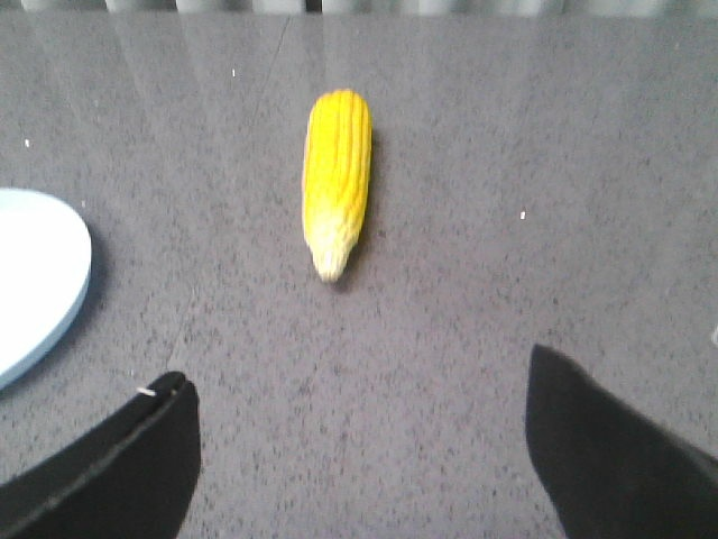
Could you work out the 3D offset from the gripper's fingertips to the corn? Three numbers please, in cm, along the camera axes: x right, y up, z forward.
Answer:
(-1.5, 10.9, 28.1)
